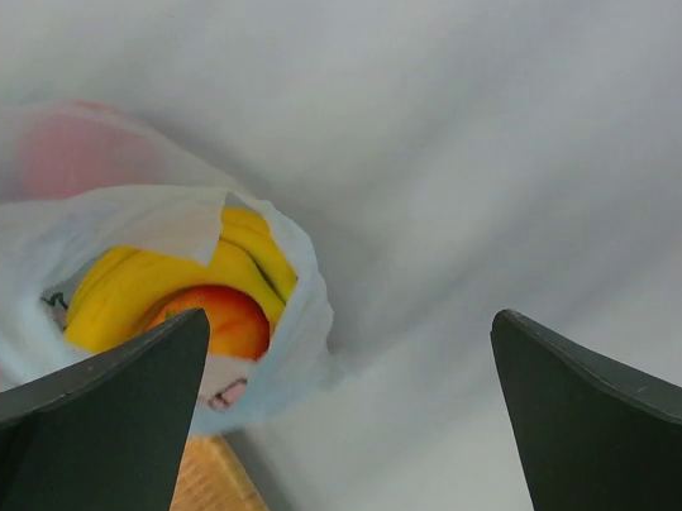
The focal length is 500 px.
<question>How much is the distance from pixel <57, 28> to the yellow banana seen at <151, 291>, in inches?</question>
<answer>about 10 in</answer>
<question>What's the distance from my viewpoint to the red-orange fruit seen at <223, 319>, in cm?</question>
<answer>about 26 cm</answer>
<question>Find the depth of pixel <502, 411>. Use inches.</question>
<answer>about 11 in</answer>
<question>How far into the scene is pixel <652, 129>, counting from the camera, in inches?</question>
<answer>about 11 in</answer>
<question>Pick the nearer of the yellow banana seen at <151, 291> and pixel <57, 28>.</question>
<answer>the yellow banana seen at <151, 291></answer>
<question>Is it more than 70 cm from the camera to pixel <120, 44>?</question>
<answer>no</answer>
